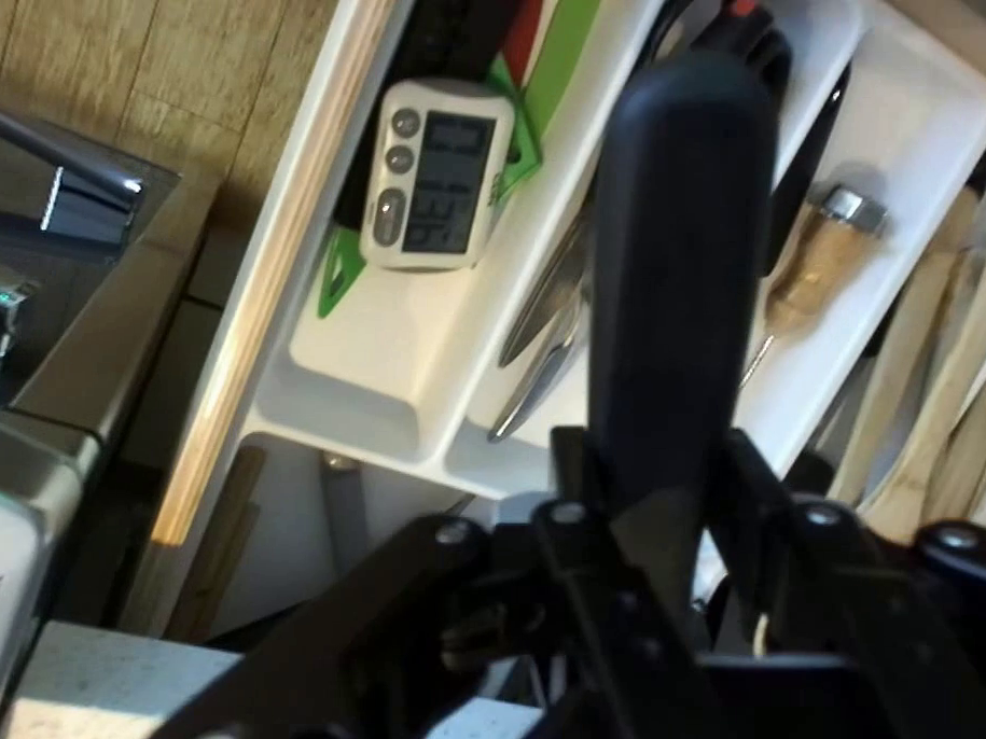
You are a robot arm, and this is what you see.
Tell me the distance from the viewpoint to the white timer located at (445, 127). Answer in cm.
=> 33.5 cm
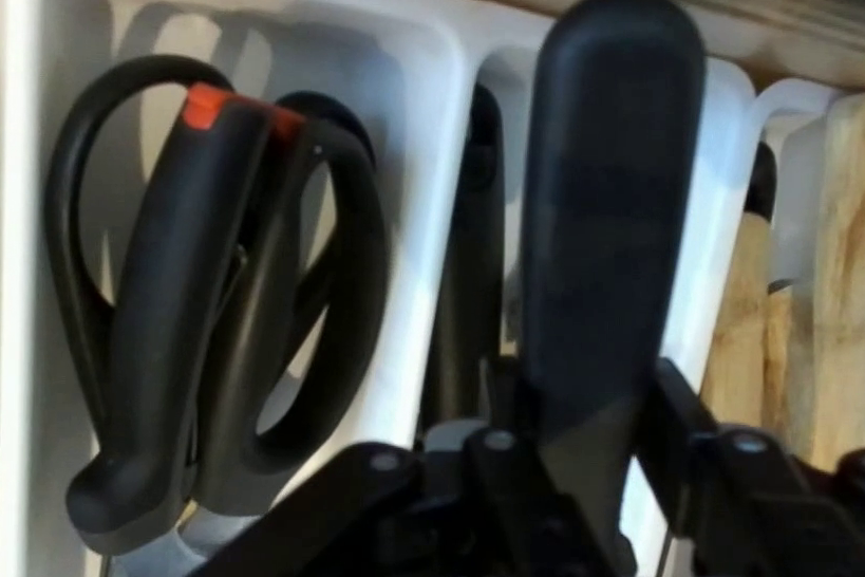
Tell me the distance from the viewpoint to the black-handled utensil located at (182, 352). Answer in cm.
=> 16.5 cm
